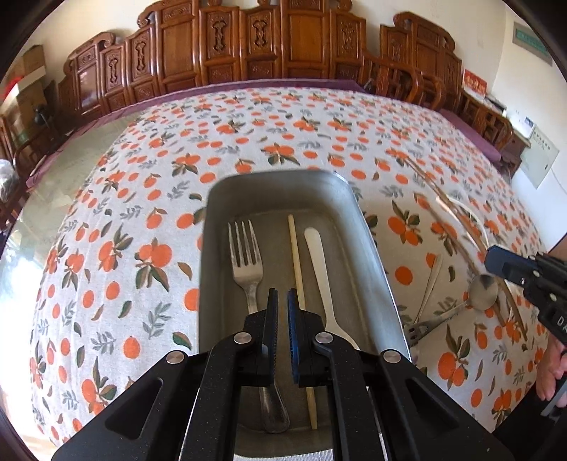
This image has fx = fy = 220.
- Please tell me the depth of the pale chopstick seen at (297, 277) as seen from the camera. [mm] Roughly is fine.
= 186
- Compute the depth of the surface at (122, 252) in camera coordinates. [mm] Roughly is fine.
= 198
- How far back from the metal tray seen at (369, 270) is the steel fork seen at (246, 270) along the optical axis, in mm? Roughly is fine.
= 32
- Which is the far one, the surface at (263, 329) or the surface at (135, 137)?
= surface at (135, 137)
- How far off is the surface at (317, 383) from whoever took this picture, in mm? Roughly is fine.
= 66
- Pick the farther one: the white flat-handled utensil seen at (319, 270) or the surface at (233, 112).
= surface at (233, 112)
